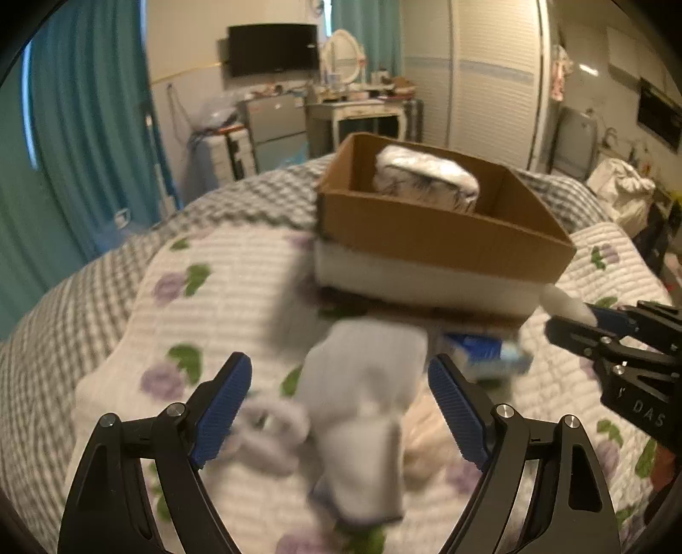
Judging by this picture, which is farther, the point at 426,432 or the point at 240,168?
the point at 240,168

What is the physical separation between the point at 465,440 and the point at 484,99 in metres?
2.435

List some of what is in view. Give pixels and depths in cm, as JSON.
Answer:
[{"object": "white scrunchie", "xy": [269, 431], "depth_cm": 13.3}, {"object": "white sock", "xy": [362, 409], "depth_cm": 12.4}, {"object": "box", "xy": [431, 230], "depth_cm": 16.2}]

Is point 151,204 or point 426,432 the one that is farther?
point 151,204

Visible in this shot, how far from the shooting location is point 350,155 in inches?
10.90

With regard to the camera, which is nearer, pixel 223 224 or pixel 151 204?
pixel 223 224

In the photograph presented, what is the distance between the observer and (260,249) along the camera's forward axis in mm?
273

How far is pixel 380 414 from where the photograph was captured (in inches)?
4.90

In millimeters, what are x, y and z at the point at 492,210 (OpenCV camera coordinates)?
(215, -105, 309)

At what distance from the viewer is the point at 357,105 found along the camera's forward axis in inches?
62.40

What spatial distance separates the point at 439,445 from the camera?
0.123 m

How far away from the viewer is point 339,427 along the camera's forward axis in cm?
12.2

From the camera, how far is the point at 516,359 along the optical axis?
0.155 meters

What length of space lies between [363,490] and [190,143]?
1991 millimetres

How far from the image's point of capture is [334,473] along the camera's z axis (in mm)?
113

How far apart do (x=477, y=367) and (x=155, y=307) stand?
0.951 feet

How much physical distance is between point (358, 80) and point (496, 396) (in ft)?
8.102

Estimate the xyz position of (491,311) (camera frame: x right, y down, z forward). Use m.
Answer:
(0.138, 0.022, 0.207)
